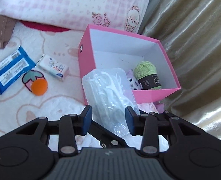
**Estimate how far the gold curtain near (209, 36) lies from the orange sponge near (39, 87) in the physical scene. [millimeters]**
748 mm

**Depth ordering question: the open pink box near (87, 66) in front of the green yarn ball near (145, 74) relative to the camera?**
yes

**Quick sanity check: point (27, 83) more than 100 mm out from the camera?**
yes

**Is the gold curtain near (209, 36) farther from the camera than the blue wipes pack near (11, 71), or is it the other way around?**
the gold curtain

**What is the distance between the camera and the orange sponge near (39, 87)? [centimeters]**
30.8 cm

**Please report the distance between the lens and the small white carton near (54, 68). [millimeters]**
357 mm

